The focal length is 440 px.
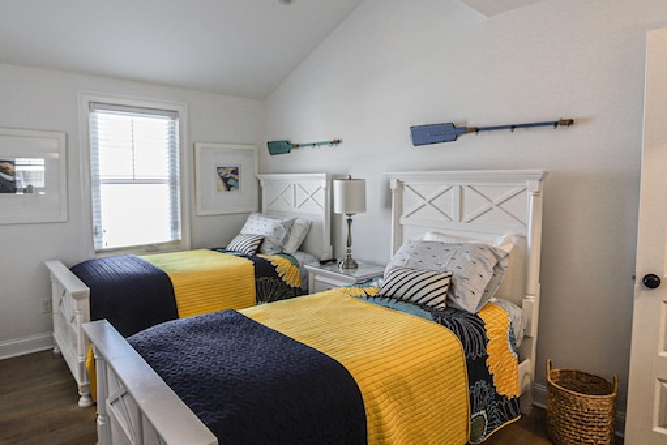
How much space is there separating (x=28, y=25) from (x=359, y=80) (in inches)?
97.8

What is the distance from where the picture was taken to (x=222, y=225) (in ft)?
15.2

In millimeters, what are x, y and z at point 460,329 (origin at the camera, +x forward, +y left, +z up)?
(2125, -603, -511)

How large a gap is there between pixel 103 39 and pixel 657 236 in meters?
3.78

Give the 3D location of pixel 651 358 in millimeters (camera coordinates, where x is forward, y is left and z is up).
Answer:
(2105, -1485, -634)

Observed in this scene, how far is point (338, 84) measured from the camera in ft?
13.0

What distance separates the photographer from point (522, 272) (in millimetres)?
2641

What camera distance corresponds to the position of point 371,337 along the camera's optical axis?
1.96 meters

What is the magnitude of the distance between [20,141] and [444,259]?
330cm

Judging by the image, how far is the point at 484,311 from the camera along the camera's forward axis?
2.41m

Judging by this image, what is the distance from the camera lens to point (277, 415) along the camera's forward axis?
4.63 feet

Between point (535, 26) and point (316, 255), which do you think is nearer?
point (535, 26)

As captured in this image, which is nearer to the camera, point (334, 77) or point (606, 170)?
point (606, 170)

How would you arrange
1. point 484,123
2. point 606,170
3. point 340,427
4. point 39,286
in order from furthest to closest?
point 39,286
point 484,123
point 606,170
point 340,427

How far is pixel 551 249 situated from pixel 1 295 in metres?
3.98

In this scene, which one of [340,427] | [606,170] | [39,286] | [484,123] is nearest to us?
[340,427]

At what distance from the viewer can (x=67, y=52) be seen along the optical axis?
3.37m

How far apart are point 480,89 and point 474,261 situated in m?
1.22

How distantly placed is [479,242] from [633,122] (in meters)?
1.03

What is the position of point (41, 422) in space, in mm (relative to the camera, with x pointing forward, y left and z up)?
(2482, 1673, -1143)

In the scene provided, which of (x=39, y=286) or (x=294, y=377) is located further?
(x=39, y=286)

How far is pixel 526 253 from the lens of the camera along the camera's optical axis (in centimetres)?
262

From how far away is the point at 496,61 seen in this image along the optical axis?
2.86 metres
